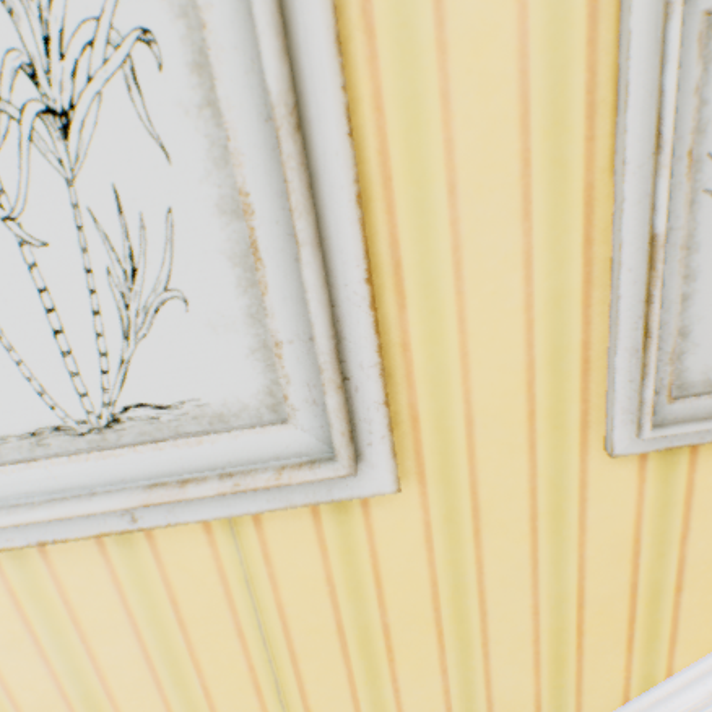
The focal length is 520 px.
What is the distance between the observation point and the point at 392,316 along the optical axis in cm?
66

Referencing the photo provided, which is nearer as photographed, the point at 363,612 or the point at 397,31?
the point at 397,31

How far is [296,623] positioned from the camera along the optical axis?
0.83 metres

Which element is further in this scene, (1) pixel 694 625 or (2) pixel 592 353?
(1) pixel 694 625

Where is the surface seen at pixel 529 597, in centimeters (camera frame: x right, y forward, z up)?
(28, 84, -39)

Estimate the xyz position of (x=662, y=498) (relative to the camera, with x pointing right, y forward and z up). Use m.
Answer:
(0.46, 0.78, -0.22)

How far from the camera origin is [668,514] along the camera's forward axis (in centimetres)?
79

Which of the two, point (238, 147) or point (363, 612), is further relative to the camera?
point (363, 612)

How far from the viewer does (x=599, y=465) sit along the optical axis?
756 millimetres

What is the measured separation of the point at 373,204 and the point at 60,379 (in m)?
0.44

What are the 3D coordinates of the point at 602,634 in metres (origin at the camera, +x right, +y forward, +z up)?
(0.42, 0.87, -0.48)

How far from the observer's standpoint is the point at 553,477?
2.49 ft

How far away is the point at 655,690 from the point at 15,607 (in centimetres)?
110

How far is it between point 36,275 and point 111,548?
0.41 m

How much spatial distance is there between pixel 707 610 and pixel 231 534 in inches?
31.5

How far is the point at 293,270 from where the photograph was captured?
60cm

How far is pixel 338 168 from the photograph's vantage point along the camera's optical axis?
567 millimetres

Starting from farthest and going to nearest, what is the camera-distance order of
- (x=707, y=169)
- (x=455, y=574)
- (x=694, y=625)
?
(x=694, y=625)
(x=455, y=574)
(x=707, y=169)

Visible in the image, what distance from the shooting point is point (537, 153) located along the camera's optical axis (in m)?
0.61

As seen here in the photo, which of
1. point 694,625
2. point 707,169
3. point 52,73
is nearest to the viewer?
point 52,73

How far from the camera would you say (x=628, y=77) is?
564 mm

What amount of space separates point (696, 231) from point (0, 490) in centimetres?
94

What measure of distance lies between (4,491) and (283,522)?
1.23 ft
